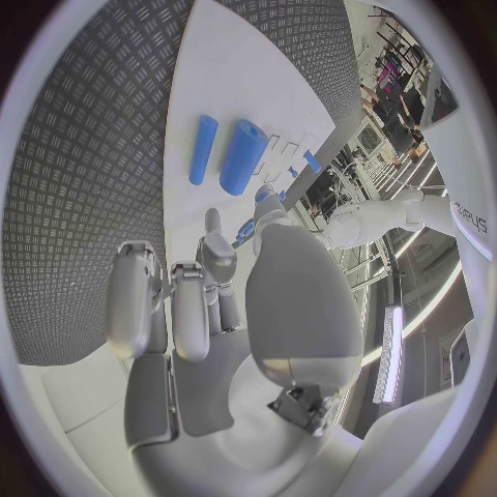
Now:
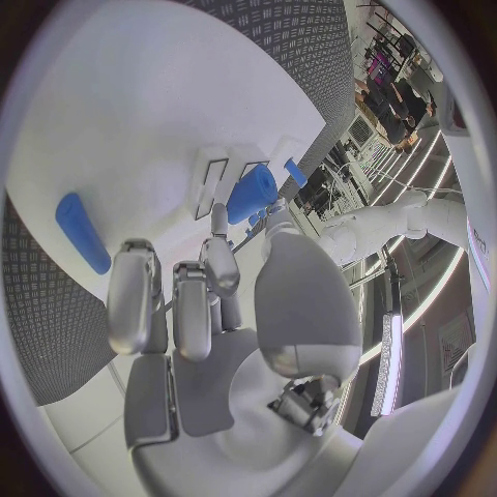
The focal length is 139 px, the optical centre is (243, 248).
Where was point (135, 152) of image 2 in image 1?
[240, 113]
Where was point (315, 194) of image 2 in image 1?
[322, 196]
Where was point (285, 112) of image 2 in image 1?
[309, 115]
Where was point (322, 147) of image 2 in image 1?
[330, 148]
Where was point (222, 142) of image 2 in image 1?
[275, 126]
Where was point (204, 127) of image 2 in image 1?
[270, 114]
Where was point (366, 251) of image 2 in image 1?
[368, 236]
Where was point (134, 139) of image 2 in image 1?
[243, 106]
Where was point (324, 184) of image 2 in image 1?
[332, 187]
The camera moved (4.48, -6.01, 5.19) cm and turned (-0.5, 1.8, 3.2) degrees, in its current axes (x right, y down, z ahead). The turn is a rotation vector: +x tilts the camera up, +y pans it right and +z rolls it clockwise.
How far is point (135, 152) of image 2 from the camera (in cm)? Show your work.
Match in image 1: (240, 113)
Lens distortion: too large to triangulate
Depth: about 5.3 cm
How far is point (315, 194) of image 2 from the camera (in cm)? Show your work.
Match in image 1: (322, 196)
Lens distortion: too large to triangulate
Depth: about 165.0 cm
